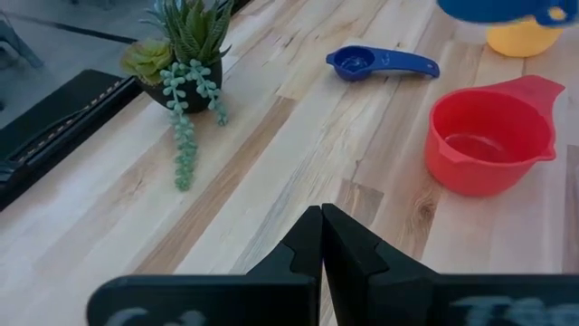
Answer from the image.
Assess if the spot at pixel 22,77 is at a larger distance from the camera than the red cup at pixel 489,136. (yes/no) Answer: yes
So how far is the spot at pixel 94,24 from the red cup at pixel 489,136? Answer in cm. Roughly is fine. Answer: Roughly 350 cm in a straight line.
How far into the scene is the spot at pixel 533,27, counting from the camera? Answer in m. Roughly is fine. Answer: Close to 0.31 m.
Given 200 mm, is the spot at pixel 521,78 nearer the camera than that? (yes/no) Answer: no
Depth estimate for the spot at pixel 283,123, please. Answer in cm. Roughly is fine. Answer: Estimated at 34 cm.
